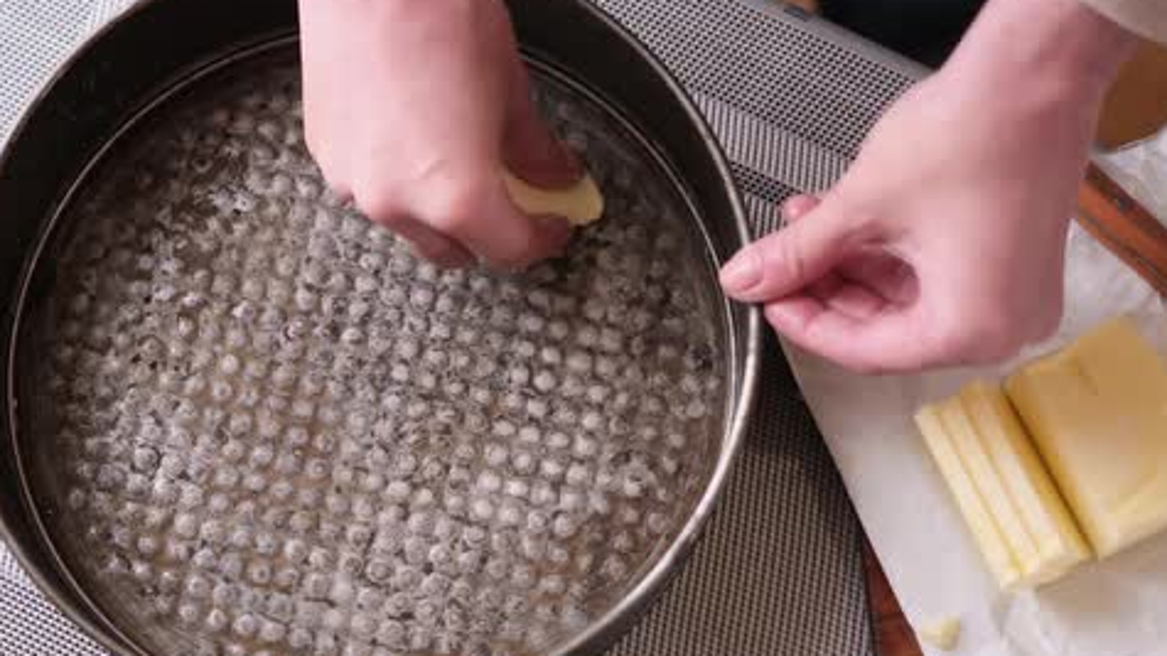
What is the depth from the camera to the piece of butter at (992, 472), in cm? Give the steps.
Edge pixels: (951, 395), (1051, 582)
True size parallel to the image plane ≈ 8.3 cm
Apparent size = √((1051 - 951)² + (582 - 395)²) = 212 px
Focal length ≈ 1300 px
Distance from the camera = focal length × true size / apparent size = 1300 × 8.3 / 212 = 50.9 cm
